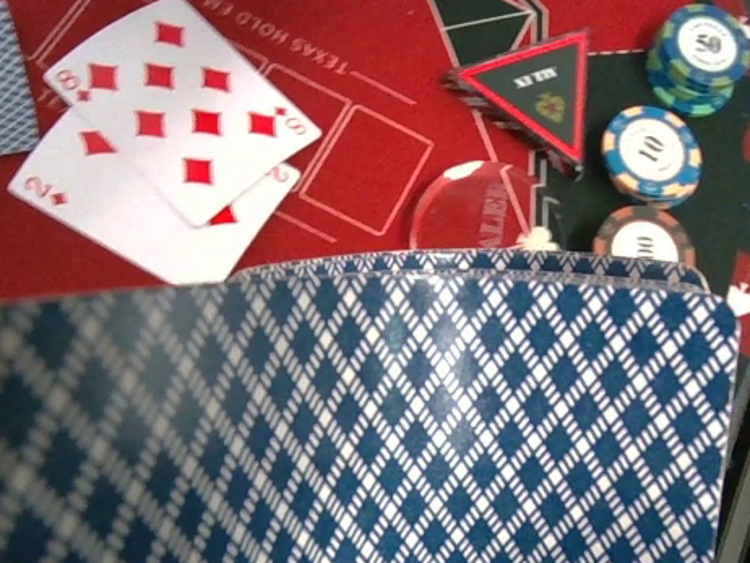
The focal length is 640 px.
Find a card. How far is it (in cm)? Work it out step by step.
Position in the image: (159, 83)
Edge pixels: (105, 30), (256, 179)
Size in the image = √((256 - 105)² + (179 - 30)²) = 212 px
Actual size ≈ 8.3 cm
Depth = focal length · actual size / size in the image = 640 · 8.3 / 212 = 25.1 cm
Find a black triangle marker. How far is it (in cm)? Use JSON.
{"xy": [534, 83], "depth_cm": 26.0}
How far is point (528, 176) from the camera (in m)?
0.257
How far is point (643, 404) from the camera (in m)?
0.056
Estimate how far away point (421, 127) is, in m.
0.258
